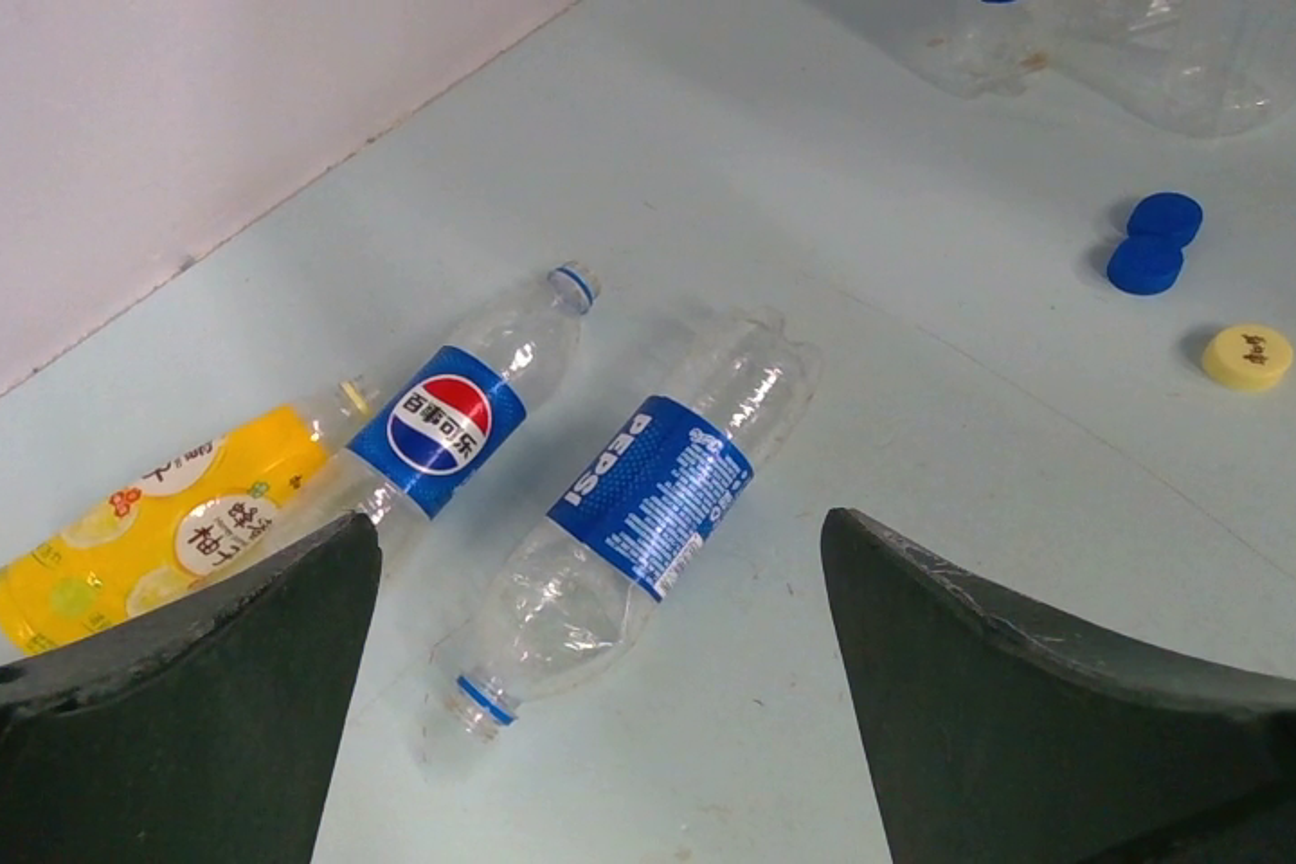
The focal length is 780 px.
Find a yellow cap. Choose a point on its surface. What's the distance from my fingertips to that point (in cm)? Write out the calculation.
Where the fingertips would meet: pixel (591, 526), depth ≈ 14.9 cm
Yellow cap: pixel (1246, 353), depth ≈ 34.1 cm
Ahead = object depth - fingertip depth = 34.1 - 14.9 = 19.2 cm
Right of the fingertips ≈ 28.9 cm
Down from the fingertips ≈ -5.3 cm
Total distance = sqrt(ahead^2 + right^2 + down^2) = sqrt(19.2^2 + 28.9^2 + (-5.3)^2) = 35.1 cm
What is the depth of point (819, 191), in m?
0.466
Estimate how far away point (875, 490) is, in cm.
36.4
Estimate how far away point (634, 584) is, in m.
0.331
